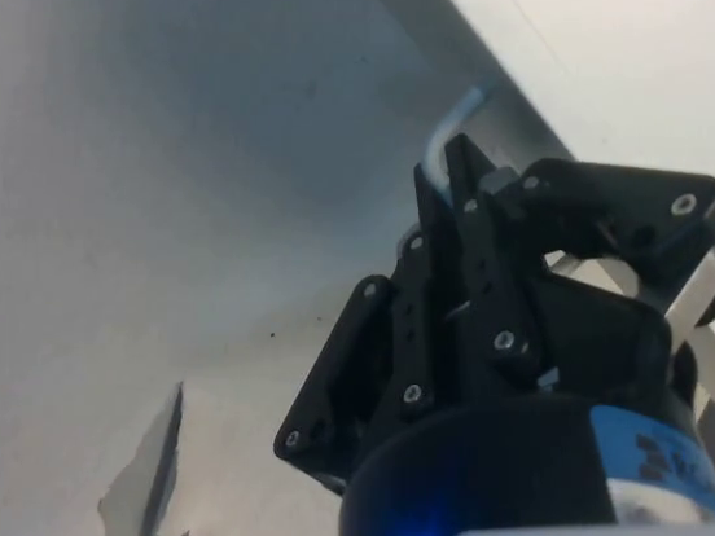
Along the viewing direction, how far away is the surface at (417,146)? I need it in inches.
It's about 20.3 in away.
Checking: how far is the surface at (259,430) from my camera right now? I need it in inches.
21.6 in, roughly.
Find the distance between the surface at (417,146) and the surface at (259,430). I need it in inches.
Close to 8.8 in.
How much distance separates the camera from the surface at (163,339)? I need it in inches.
About 20.2 in from the camera.
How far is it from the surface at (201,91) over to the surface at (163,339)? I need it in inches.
Looks like 6.3 in.
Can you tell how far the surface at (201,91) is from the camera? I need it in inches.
Around 18.7 in.
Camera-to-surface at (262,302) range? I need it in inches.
I'd say 20.5 in.
